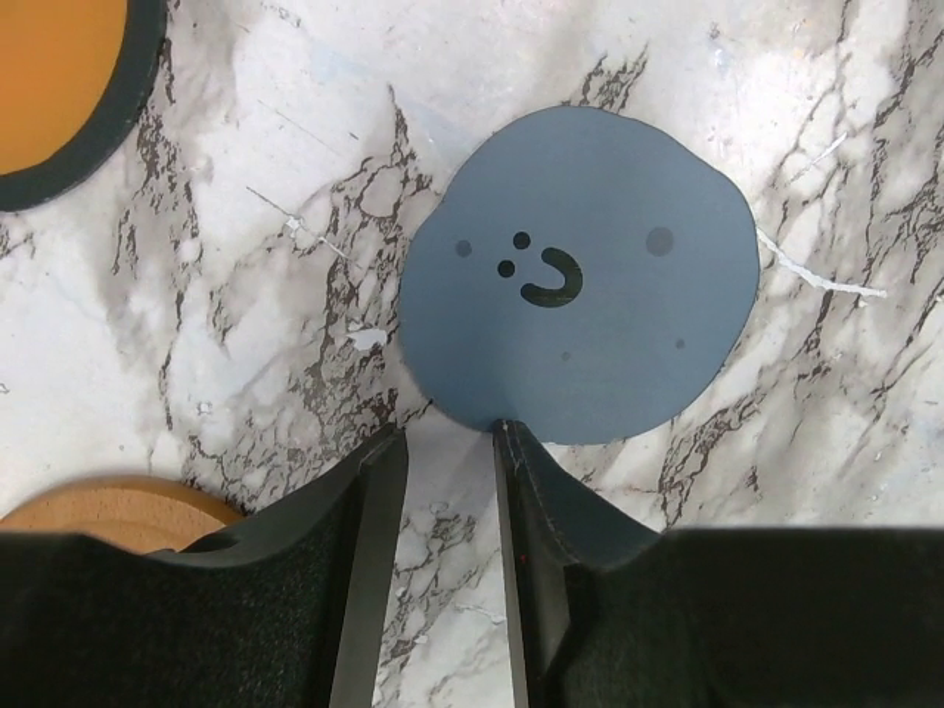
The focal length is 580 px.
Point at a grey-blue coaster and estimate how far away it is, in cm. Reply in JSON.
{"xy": [581, 273], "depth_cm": 14.3}
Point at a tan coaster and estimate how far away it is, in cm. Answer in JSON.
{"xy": [145, 515], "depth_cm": 14.7}
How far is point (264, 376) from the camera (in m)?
0.146
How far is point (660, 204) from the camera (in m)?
0.140
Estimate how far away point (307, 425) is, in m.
0.150
